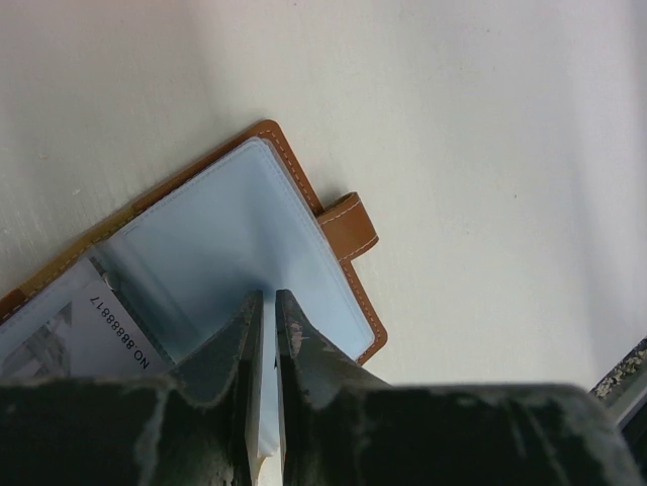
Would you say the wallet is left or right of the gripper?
left
